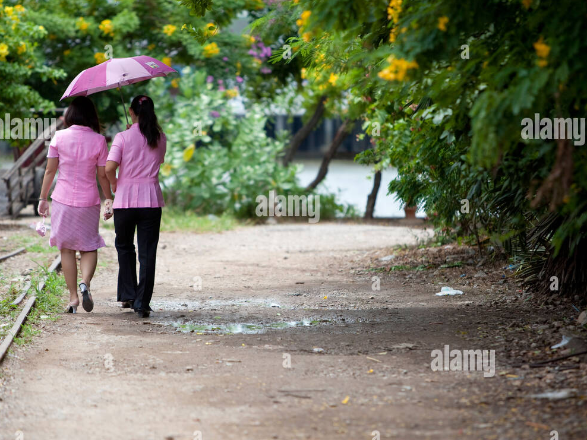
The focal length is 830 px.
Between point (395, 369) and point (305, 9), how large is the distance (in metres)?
2.64

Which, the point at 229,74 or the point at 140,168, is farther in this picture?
the point at 229,74

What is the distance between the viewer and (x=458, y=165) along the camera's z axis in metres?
8.69

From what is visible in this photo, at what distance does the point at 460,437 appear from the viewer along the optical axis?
14.6 ft

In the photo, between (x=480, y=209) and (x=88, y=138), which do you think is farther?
(x=480, y=209)

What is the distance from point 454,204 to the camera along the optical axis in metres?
10.2

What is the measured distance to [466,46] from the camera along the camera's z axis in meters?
5.68

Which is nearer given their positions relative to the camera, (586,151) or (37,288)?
(586,151)

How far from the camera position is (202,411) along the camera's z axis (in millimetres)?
4957

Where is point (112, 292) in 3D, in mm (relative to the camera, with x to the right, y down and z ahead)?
(-2048, 821, 9347)

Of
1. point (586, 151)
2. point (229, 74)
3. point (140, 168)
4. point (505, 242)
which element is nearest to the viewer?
point (586, 151)

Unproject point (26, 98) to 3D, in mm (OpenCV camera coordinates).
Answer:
(-4548, -2074, 14108)

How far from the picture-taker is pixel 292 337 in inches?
278

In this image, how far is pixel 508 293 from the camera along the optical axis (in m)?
8.60

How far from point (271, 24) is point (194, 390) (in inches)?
313

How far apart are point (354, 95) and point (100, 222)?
7466mm

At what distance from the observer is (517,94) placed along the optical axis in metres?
4.52

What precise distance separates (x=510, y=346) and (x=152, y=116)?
3.78m

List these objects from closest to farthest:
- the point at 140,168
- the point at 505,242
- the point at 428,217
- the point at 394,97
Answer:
the point at 394,97, the point at 140,168, the point at 505,242, the point at 428,217

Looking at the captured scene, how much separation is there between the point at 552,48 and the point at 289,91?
55.0 ft

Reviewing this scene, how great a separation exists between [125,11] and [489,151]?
591 inches

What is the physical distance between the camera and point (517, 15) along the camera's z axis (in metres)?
5.35

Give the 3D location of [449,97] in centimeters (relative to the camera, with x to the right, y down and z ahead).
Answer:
(105, -82, 559)
